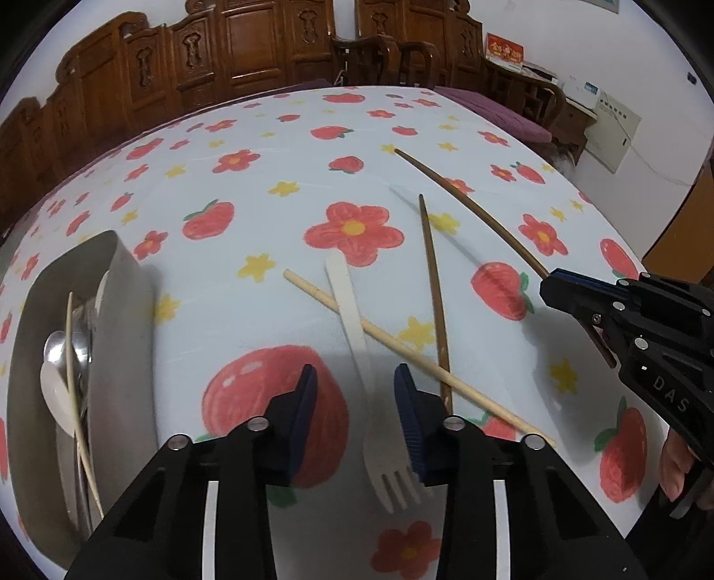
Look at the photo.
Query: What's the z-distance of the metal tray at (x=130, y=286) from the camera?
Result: It's about 123 mm away.
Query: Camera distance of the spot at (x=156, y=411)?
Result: About 118 mm from the camera.
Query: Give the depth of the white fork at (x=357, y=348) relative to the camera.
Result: Depth: 147 mm.
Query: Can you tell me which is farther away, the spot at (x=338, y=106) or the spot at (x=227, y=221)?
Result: The spot at (x=338, y=106), I'd say.
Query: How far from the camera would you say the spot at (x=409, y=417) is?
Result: Somewhere near 88 mm.
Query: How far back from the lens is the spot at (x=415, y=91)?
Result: It's roughly 481 mm from the lens.
